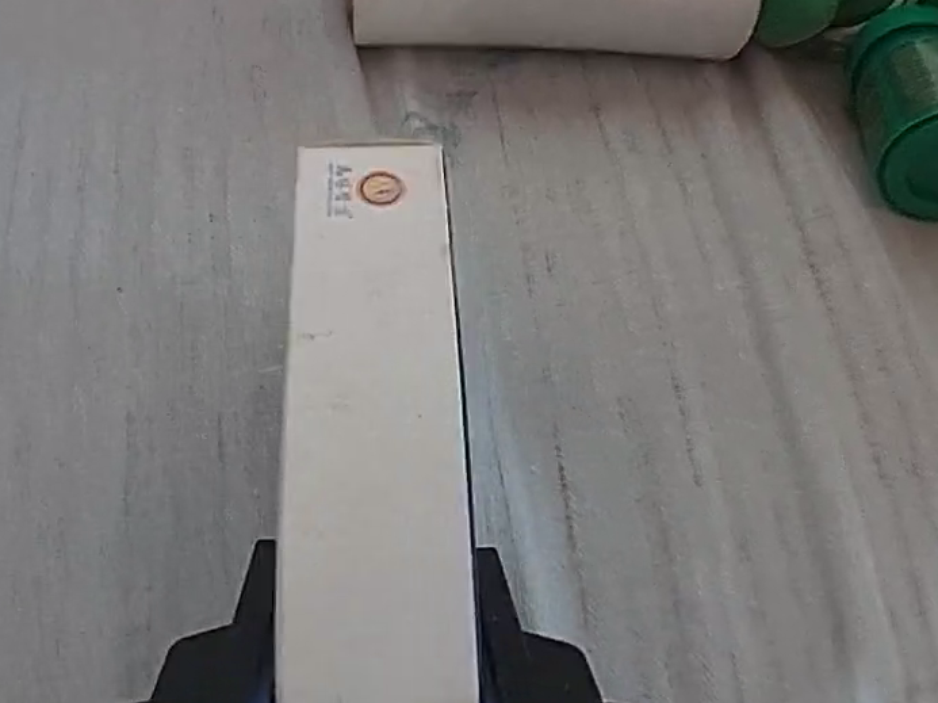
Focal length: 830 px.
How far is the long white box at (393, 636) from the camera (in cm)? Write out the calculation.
Physical size ~ 2.3 cm
Opposite edges: (274, 638), (476, 636)
Size in pixels = sqrt((476 - 274)**2 + (638 - 636)**2) = 202 px
Distance from the camera = focal length * physical size / size in pixels = 830 * 2.3 / 202 = 9.5 cm
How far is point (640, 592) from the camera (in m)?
0.136
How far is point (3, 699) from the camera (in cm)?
12.6
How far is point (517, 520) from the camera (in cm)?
14.3
